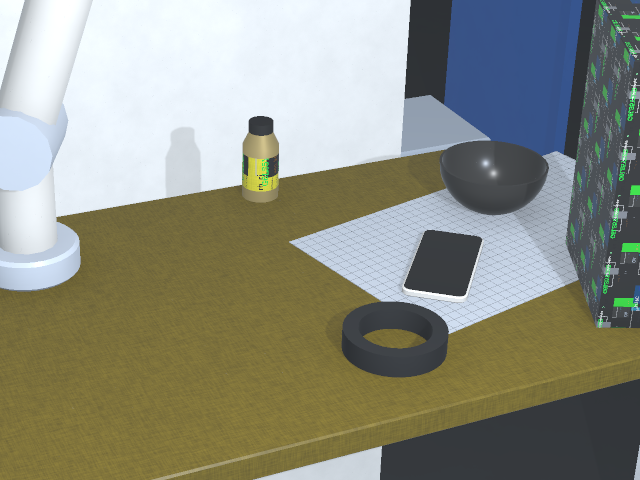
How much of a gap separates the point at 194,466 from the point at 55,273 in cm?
35.6

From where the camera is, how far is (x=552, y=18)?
11.259 ft

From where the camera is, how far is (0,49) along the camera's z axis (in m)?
1.86

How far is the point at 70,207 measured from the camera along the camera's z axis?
2.00 m

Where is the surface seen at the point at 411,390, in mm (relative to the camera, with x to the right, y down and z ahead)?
(89, 147, 1405)

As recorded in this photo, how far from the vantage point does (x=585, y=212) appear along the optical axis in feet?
5.19

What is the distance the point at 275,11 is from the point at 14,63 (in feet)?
2.03

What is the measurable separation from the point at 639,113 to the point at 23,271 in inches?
25.99

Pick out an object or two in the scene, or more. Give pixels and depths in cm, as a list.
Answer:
- bottle (260,161): 173.0 cm

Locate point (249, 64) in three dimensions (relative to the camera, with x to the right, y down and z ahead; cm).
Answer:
(-9.9, -24.7, 202.5)

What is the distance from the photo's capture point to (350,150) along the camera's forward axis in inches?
85.27

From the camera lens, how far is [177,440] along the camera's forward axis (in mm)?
1321

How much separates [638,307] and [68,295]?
0.60 meters

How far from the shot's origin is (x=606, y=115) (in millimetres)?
1490

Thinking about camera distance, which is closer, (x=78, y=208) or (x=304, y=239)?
(x=304, y=239)

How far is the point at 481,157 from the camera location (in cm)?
180.5

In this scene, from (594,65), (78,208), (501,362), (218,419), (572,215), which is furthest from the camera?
(78,208)

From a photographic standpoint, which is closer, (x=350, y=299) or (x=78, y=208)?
(x=350, y=299)
